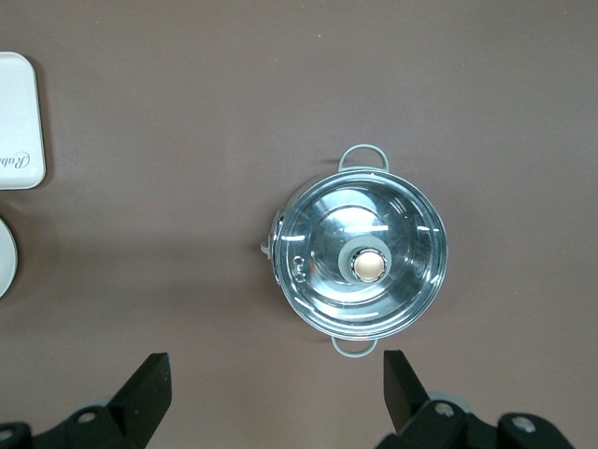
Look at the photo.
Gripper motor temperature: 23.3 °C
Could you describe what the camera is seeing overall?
The view looks down on a plain brownish-grey surface with a lidded pot that has two looped handles. At the left edge, a white rounded rectangular object with lettering and a white rounded object are partly in view. Two black gripper fingers reach in from the bottom.
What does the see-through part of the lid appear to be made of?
Clear glass or plastic
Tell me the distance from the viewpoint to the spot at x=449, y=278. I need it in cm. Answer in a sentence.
Along the camera's viewing axis, the spot at x=449, y=278 is 63.6 cm out.
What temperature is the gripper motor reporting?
The gripper motor is reporting 23.3 °C.
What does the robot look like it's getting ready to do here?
Possibly grasping the pot or its lid
